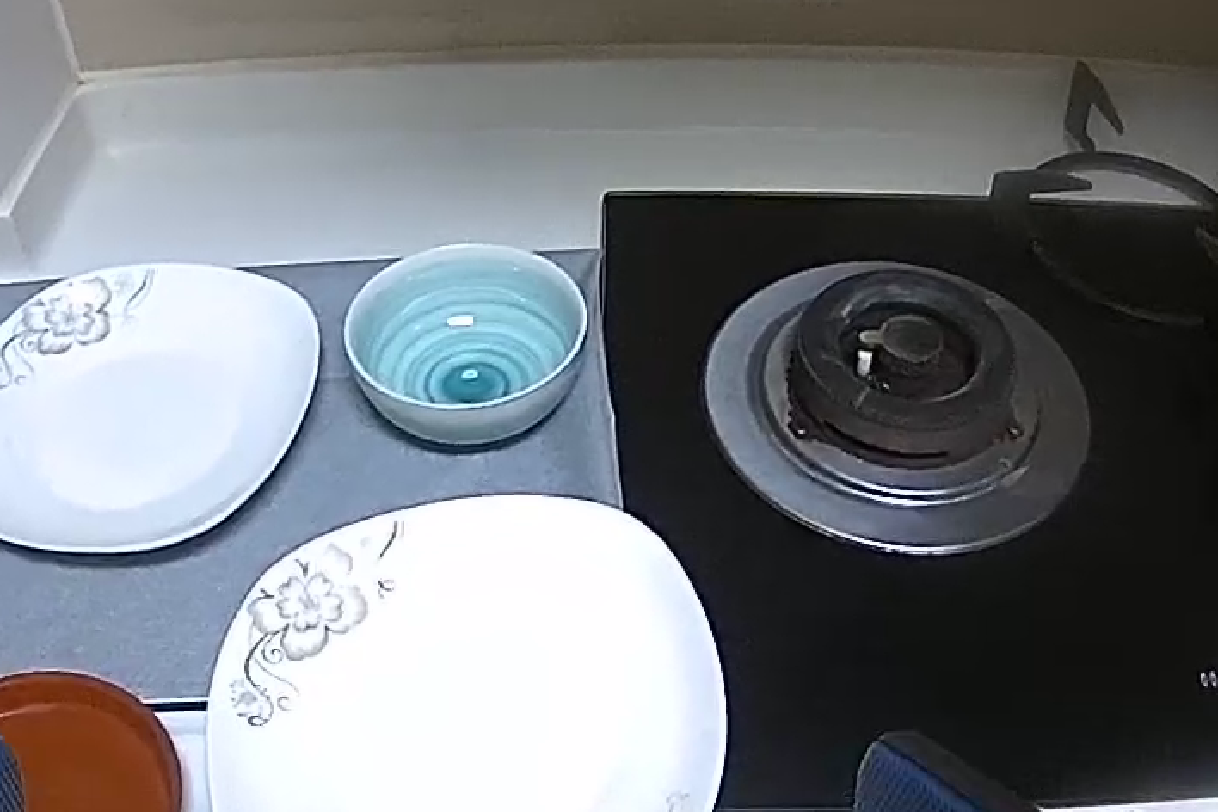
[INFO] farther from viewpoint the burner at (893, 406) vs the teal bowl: teal bowl
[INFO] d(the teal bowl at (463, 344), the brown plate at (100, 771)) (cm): 29
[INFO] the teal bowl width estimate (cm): 12
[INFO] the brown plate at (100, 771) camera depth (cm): 52
